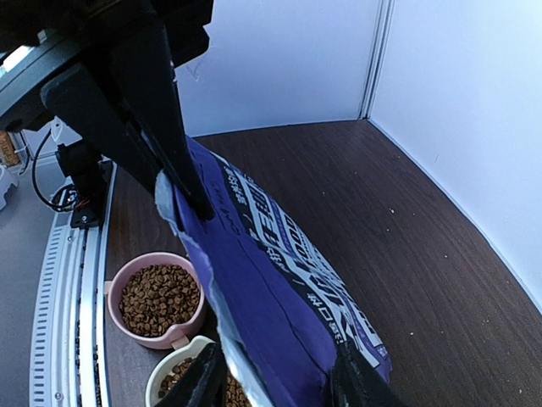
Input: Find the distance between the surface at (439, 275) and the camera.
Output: The depth is 0.423 metres.
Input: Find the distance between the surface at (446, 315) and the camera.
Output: The depth is 0.367 metres.
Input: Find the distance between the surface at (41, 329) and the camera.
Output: The depth is 0.296 metres.
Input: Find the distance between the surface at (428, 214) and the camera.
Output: The depth is 0.531 metres.
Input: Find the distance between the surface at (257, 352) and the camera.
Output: The depth is 0.074 metres.
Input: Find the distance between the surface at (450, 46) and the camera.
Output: The depth is 0.499 metres.
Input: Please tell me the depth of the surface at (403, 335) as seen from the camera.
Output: That's 0.347 metres.
